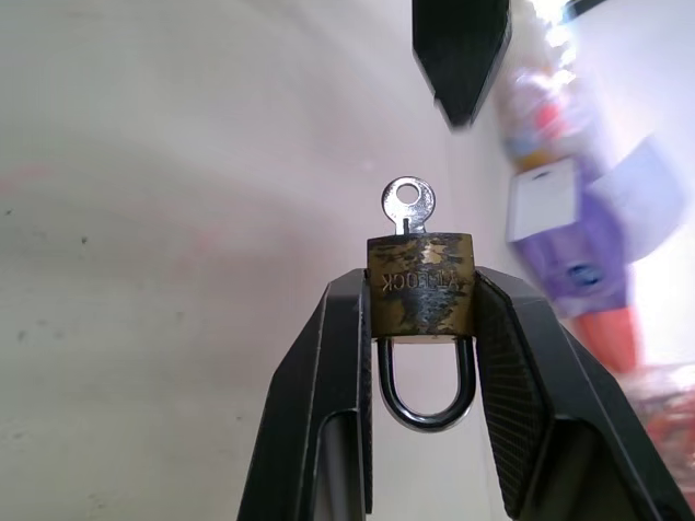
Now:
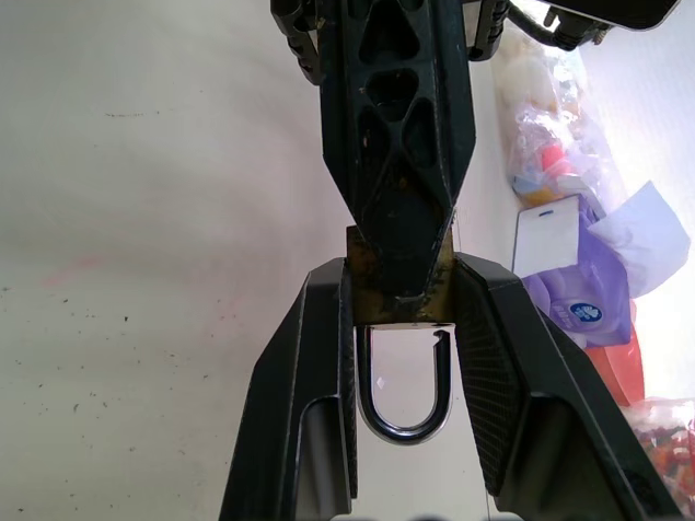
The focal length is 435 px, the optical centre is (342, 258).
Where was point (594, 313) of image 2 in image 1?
[591, 276]
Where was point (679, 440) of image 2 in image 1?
[675, 406]
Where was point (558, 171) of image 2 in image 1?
[553, 131]
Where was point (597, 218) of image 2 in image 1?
[593, 178]
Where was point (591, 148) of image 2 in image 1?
[587, 108]
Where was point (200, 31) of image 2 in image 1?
out of view
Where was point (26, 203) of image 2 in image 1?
out of view
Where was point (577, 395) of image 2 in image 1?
on the gripper
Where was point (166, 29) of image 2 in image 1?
out of view
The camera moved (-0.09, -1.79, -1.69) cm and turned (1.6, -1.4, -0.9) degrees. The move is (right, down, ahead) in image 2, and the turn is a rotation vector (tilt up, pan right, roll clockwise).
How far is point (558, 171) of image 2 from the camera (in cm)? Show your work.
Same point in image 1: (553, 131)
Lens distortion: small
With the camera's turn undone = (553, 131) rotated by (-1.6, 1.4, 0.9) degrees = (567, 146)
Shift in y = 146 - 171 = -25 px
Pixels from centre = 146 - 258 = -112 px
Depth = (focal length * move down - pixels from centre * move ahead) / shift = (435 * (-1.79) - (-112) * (-1.69)) / (-25) = (-778.65 - 189.28) / (-25) = -967.93 / (-25) = 38.7 cm
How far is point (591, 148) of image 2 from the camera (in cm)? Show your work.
Same point in image 1: (587, 108)
Lens distortion: small
With the camera's turn undone = (587, 108) rotated by (-1.6, 1.4, 0.9) degrees = (601, 123)
Shift in y = 123 - 148 = -25 px
Pixels from centre = 123 - 258 = -135 px
Depth = (focal length * move down - pixels from centre * move ahead) / shift = (435 * (-1.79) - (-135) * (-1.69)) / (-25) = (-778.65 - 228.15) / (-25) = -1006.8 / (-25) = 40.3 cm
